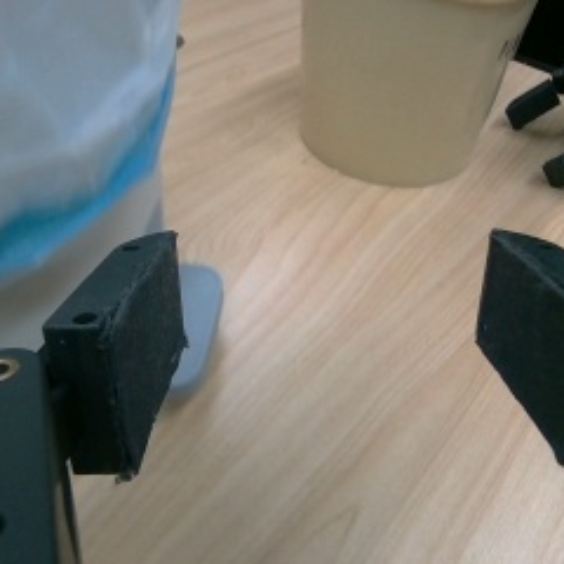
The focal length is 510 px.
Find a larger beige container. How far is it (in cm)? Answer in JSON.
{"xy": [403, 57], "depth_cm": 29.1}
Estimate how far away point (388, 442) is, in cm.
22.9
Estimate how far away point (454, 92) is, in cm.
30.8
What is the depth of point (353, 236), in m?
0.32
